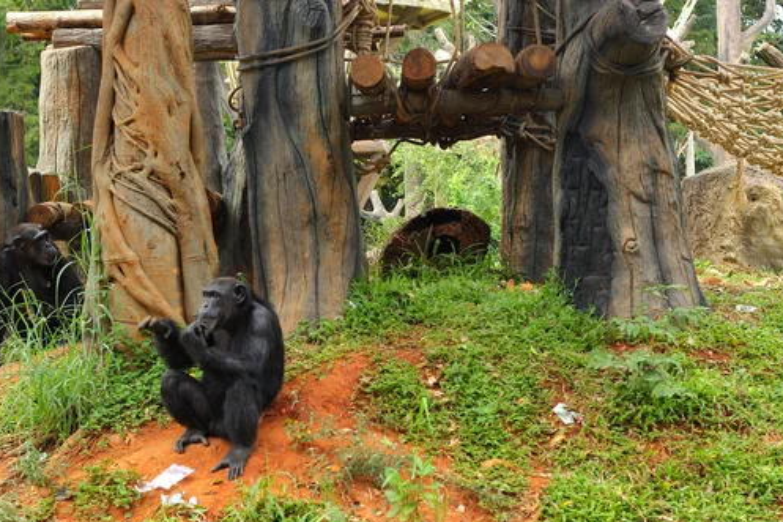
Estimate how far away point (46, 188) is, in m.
6.99
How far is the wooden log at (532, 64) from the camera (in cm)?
535.9
